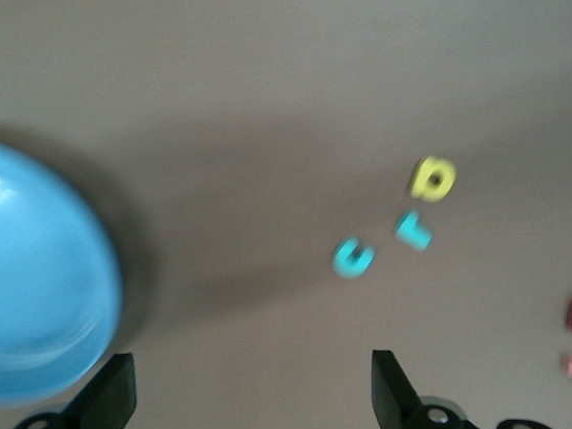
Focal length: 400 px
> Range to pixel [191, 362]? Answer in inches.
12.6in
> Range to pixel [439, 307]? Answer in inches.
12.3in
> Range to pixel [554, 138]? Answer in inches.
10.7in
> Range to pixel [255, 236]? Answer in inches.
11.3in
> Range to pixel [359, 12]? Answer in inches.
9.5in
> Range to pixel [12, 332]? Answer in inches.
11.9in
> how far away is pixel [533, 400] from the camera in this shot
Answer in inches.
13.5in
> How far does pixel [359, 12] sit from pixel [12, 332]? Answer in inches.
13.3in
